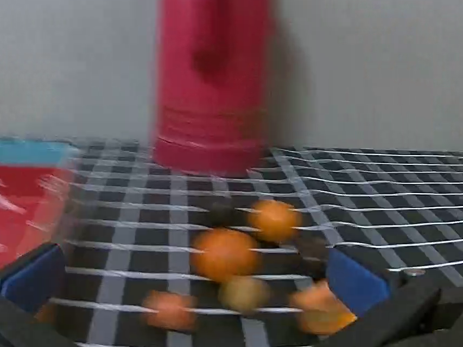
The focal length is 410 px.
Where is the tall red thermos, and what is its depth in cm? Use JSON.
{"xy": [216, 39], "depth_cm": 42.0}
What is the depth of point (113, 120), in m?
0.607
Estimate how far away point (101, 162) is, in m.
0.499
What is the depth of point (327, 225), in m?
0.366
